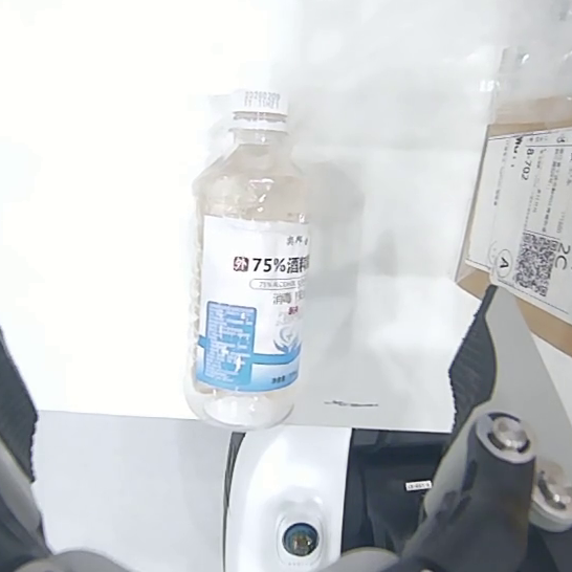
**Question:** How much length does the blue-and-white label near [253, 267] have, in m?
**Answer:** Somewhere around 0.087 m.

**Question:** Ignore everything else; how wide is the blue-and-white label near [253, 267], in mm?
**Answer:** Roughly 52 mm.

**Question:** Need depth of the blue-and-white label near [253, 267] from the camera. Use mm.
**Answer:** 246 mm.

